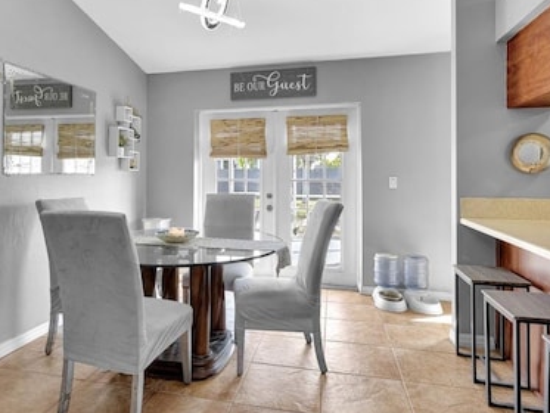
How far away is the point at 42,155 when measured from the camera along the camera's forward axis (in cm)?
290

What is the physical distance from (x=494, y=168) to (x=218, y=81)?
9.01 ft

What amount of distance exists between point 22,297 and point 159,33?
2.48m

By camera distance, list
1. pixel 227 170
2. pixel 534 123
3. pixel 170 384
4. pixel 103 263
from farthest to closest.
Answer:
pixel 227 170, pixel 534 123, pixel 170 384, pixel 103 263

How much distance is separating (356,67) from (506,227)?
7.45 ft

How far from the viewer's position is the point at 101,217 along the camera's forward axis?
5.57 ft

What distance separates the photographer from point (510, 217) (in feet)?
9.40

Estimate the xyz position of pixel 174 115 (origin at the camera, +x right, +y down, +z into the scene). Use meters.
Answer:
(-1.13, -1.02, 4.47)

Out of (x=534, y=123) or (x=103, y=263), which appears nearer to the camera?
(x=103, y=263)

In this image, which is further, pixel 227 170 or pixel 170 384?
pixel 227 170

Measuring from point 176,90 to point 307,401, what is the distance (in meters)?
3.41

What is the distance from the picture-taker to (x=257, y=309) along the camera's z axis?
2420 millimetres

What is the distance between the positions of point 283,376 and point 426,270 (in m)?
2.06

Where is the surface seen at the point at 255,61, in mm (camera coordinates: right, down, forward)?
(-206, -1490, 4136)

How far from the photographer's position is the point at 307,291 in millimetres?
2434

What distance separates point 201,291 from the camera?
250 cm

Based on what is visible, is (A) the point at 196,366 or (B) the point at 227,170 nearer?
(A) the point at 196,366

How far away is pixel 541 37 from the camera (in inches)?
92.0

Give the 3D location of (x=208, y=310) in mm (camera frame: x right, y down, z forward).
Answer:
(-410, 619, 2530)

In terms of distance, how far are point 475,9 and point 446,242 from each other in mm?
2107

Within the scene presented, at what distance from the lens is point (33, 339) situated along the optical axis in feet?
9.43

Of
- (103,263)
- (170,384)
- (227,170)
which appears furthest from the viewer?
(227,170)

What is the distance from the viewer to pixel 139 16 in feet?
11.1
